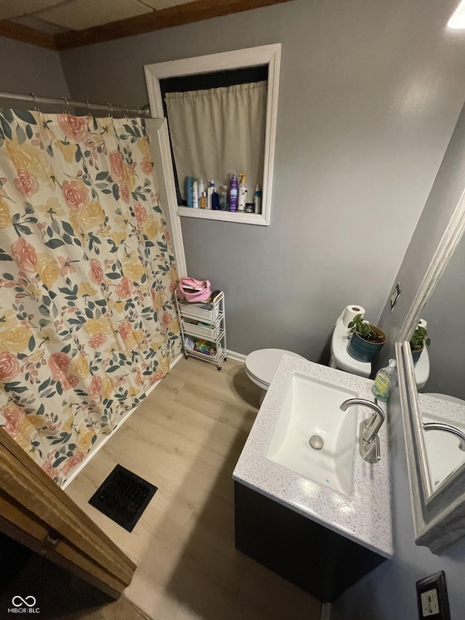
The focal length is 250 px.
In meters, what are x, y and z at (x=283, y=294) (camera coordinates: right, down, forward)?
(0.36, -0.11, 1.75)

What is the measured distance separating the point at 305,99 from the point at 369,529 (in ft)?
5.49

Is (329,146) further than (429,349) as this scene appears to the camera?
Yes

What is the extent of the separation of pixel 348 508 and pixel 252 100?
1826 millimetres

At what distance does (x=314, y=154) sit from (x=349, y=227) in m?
0.42

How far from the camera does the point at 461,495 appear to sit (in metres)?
0.43

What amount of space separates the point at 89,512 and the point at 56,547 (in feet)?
2.44

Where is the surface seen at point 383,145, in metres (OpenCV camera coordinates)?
(0.69, -0.75, 1.14)

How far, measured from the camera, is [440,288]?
80cm

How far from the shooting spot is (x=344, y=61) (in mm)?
1070

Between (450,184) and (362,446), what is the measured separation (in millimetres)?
981

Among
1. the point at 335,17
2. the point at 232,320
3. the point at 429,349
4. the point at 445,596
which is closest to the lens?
the point at 445,596

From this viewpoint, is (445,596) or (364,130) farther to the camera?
(364,130)

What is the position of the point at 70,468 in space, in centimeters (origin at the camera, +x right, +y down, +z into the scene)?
(-96, 94, 149)

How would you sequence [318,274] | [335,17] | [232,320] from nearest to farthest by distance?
1. [335,17]
2. [318,274]
3. [232,320]

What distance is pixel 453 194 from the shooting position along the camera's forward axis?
848 millimetres

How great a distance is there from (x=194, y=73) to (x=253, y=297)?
134 centimetres

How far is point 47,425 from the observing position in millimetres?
1292

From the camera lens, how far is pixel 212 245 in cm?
181

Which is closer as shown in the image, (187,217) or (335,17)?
(335,17)

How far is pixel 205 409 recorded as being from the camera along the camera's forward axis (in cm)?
185

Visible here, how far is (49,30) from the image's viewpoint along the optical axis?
1.45 metres

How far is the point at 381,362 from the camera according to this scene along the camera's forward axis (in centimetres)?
121
